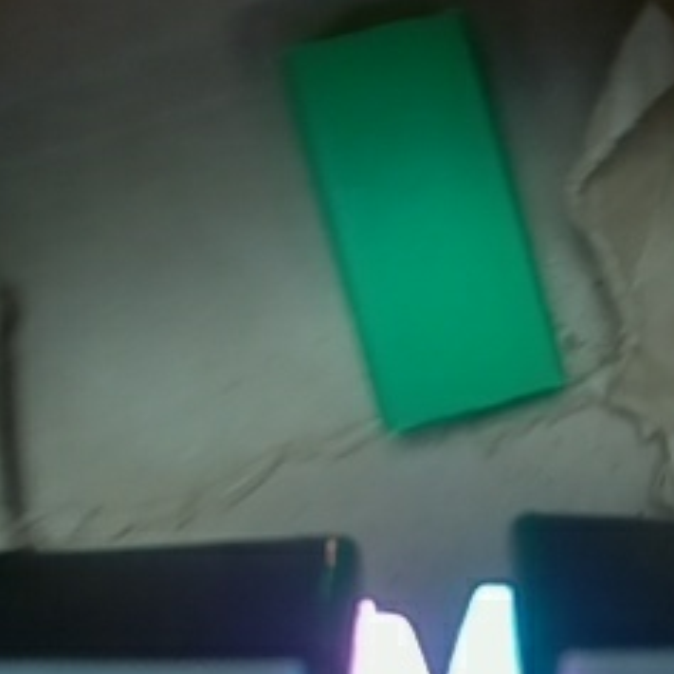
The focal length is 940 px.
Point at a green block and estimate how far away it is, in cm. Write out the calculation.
Position in the image: (391, 100)
Edges: (370, 31), (478, 408)
Size in pixels = sqrt((478 - 370)^2 + (408 - 31)^2) = 392 px
Physical size ≈ 6.5 cm
Depth = focal length * physical size / size in pixels = 940 * 6.5 / 392 = 15.6 cm
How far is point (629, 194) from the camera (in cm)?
16.0
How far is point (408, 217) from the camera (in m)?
0.155
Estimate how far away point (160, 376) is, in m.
0.154
